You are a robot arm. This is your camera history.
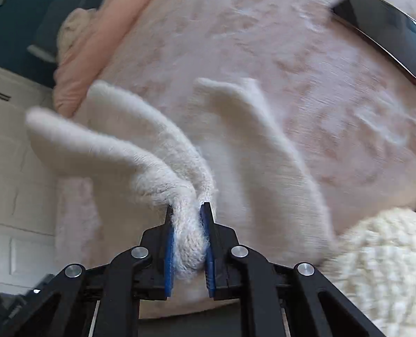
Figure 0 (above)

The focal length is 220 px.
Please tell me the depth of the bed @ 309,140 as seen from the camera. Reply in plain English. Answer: Its depth is about 192 millimeters.
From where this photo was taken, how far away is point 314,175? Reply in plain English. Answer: That's 183 millimeters.
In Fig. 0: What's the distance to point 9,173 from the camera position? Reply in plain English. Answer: About 1076 millimeters from the camera.
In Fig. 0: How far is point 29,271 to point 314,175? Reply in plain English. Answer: It comes to 1498 millimeters.
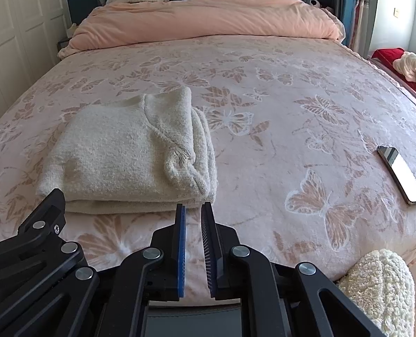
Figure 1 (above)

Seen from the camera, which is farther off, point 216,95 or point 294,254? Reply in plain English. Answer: It's point 216,95.
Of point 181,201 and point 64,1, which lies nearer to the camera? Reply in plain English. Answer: It looks like point 181,201 is nearer.
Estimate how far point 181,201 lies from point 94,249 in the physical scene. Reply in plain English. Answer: My estimate is 132 millimeters.
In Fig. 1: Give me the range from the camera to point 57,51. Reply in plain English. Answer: Roughly 1416 millimeters from the viewpoint.
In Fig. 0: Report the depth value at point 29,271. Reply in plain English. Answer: Approximately 870 millimeters.
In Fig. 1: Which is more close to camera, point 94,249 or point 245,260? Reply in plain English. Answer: Point 245,260 is closer.
